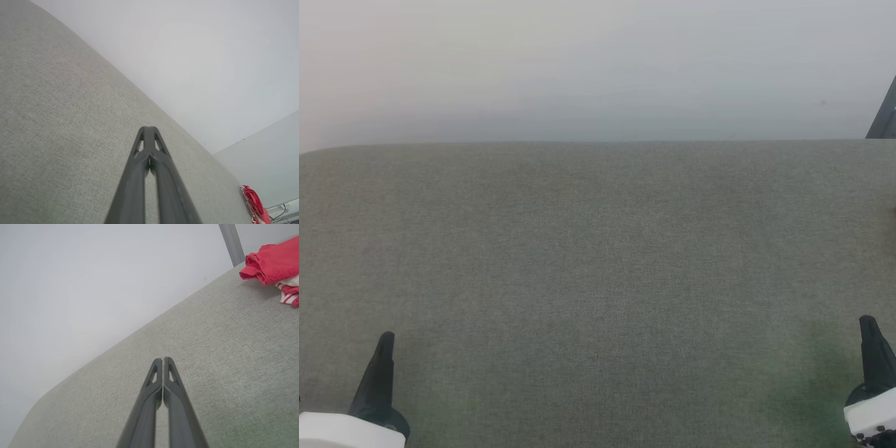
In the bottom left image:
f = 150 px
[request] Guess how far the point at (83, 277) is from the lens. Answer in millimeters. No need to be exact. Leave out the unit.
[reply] 498
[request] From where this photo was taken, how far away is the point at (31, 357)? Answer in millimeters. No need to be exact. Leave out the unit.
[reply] 586
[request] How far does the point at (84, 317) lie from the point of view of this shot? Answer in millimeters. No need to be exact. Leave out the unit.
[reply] 548
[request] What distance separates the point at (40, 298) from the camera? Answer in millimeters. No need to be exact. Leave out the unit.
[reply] 501
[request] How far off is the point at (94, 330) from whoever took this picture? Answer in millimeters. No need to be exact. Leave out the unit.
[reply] 569
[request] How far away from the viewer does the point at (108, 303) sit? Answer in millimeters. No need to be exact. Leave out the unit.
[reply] 539
